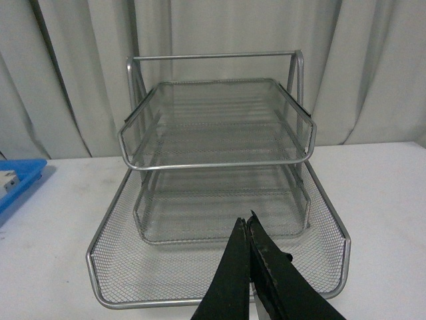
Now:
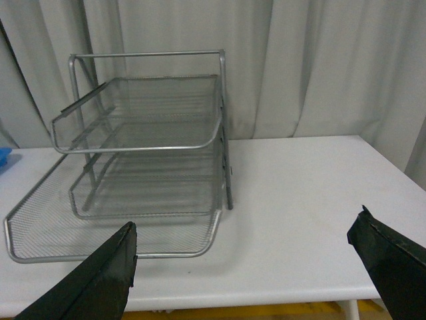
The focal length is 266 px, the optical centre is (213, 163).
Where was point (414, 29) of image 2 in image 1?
out of view
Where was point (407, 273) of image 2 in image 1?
on the gripper
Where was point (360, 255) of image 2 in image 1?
on the gripper
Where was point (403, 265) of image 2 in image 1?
on the gripper
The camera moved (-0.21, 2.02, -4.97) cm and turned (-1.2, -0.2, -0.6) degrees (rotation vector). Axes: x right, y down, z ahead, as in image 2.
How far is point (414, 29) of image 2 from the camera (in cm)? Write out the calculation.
Match in image 1: out of view, so can't triangulate
Estimated depth ≈ 57.3 cm
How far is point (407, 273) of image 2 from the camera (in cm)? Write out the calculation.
Match in image 1: it moves with the camera, so can't triangulate
Estimated depth ≈ 7.5 cm
